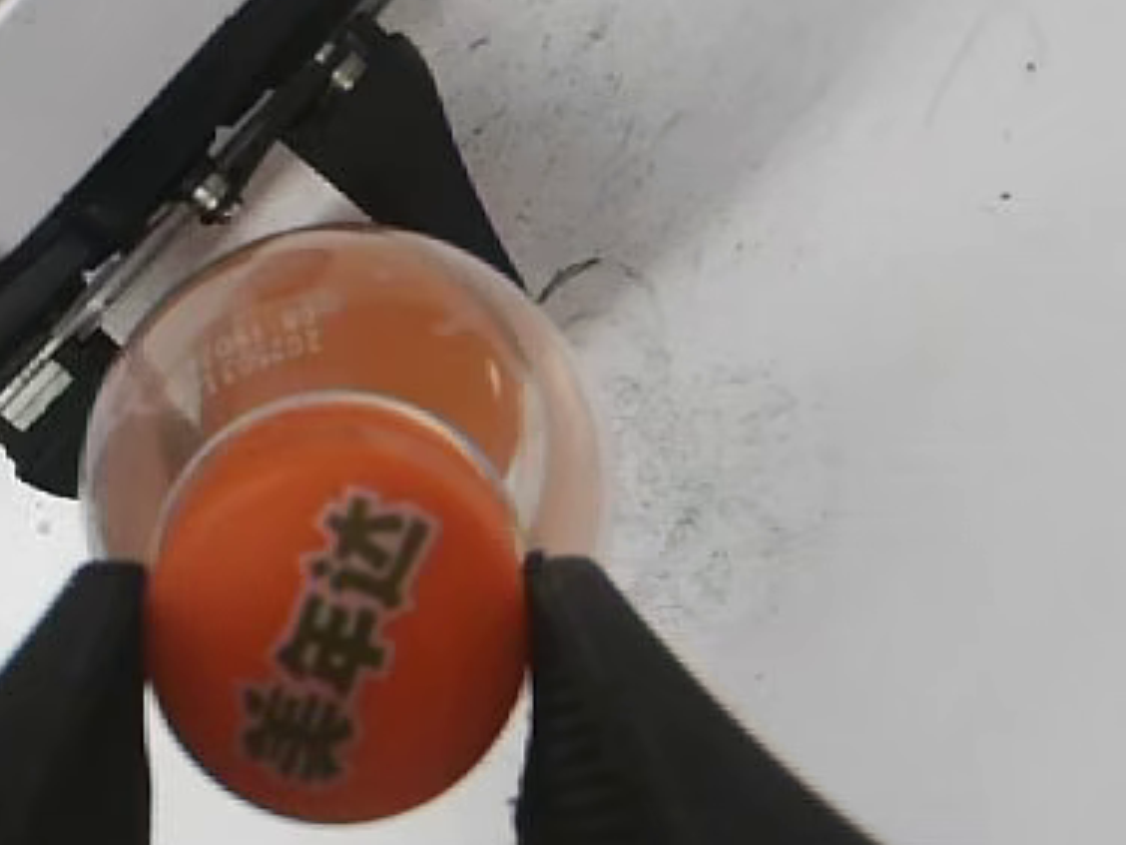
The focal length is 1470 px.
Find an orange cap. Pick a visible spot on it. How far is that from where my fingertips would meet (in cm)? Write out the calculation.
Where the fingertips would meet: at (341, 685), depth ~ 12.1 cm
Orange cap: at (336, 609), depth ~ 10.3 cm
Ahead = object depth - fingertip depth = 10.3 - 12.1 = -1.8 cm
Right of the fingertips ~ 0.0 cm
Down from the fingertips ~ -0.9 cm
Straight-line distance = sqrt(ahead**2 + right**2 + down**2) = sqrt((-1.8)**2 + 0.0**2 + (-0.9)**2) = 2.0 cm
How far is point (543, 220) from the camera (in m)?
0.33
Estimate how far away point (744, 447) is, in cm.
33.7
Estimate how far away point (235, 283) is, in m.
0.16
